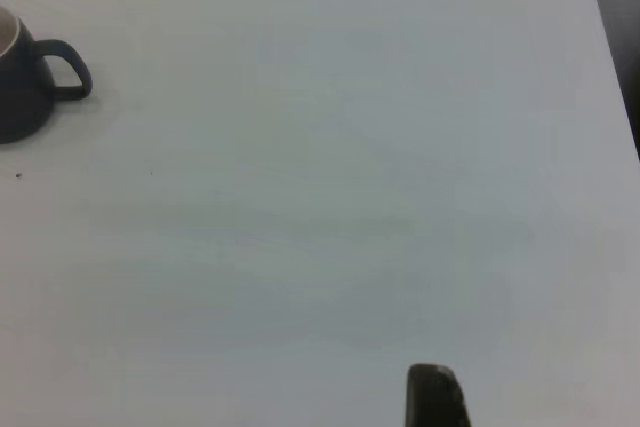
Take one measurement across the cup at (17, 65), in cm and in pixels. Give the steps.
Real size ≈ 10.2 cm
Edges: (17, 17), (17, 140)
Apparent size = 140 - 17 = 123 px
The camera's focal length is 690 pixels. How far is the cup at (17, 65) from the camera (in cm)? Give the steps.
Depth = focal length × real size / apparent size = 690 × 10.2 / 123 = 57.2 cm
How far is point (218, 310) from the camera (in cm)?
51.2
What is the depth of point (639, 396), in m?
0.478
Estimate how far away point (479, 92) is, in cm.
62.5
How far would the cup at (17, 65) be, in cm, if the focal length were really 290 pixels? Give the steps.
Depth = focal length × real size / apparent size = 290 × 10.2 / 123 = 24.0 cm
